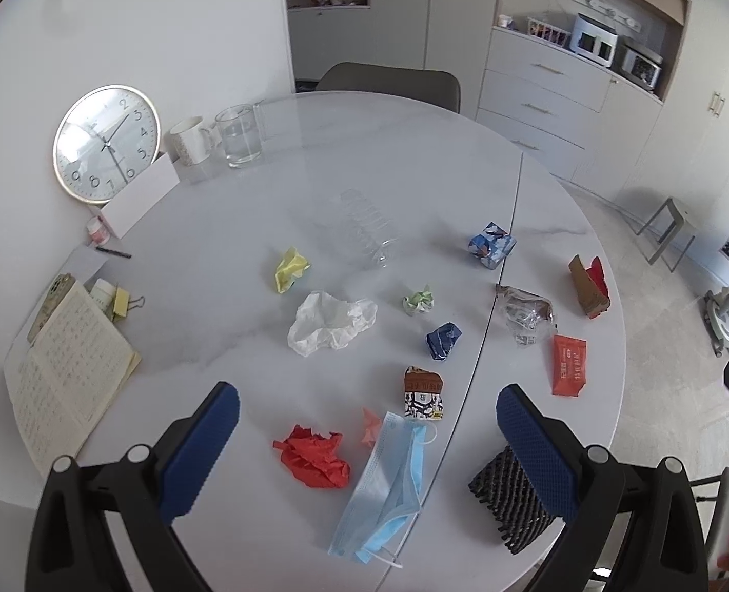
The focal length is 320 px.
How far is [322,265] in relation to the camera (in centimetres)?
44.7

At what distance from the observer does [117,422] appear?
30.4cm

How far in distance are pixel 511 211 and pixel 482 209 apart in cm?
5.9

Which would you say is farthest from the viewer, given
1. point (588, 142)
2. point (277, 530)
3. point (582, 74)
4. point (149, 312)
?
point (588, 142)

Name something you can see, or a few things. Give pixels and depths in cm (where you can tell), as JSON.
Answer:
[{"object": "open notebook", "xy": [64, 373]}, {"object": "blue face mask", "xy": [387, 486], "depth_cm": 27.7}, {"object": "round white table", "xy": [424, 139], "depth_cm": 65.9}, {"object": "clock", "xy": [106, 144]}, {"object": "clear plastic bottle", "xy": [367, 228]}, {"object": "chair", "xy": [387, 80], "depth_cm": 81.9}]

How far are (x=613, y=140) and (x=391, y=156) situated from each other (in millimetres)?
1886

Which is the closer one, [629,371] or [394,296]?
[394,296]

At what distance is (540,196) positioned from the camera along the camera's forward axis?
0.554m

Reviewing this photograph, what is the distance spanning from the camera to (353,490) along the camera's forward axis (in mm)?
284

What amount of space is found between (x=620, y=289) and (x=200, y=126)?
1.980 metres

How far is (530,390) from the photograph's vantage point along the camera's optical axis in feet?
1.115

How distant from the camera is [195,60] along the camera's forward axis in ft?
1.812

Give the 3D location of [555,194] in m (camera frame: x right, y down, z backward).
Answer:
(0.410, -0.221, -0.564)

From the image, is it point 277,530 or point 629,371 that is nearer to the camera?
point 277,530

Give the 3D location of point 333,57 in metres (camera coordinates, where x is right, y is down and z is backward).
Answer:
(-0.227, -1.751, -1.823)

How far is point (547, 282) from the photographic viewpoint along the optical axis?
431 millimetres

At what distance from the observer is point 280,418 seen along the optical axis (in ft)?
1.072

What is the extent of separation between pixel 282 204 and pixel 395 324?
0.300m
